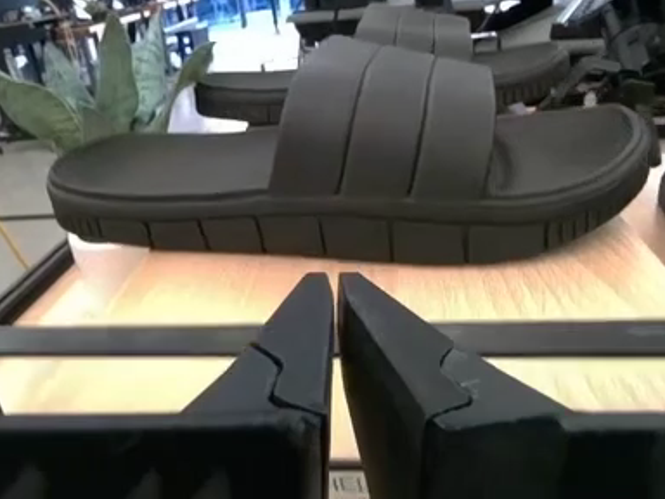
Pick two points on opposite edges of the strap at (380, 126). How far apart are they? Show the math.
Actual span: about 7.1 cm
Edges: (284, 110), (491, 146)
Apparent span = sqrt((491 - 284)^2 + (146 - 110)^2) = 210 px
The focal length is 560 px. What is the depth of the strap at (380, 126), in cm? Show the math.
Distance = focal length * actual span / apparent span = 560 * 7.1 / 210 = 18.9 cm
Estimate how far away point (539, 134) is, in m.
0.24
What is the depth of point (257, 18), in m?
4.50
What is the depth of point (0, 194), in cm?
338.5
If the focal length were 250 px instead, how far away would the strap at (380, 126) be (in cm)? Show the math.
Distance = focal length * actual span / apparent span = 250 * 7.1 / 210 = 8.5 cm
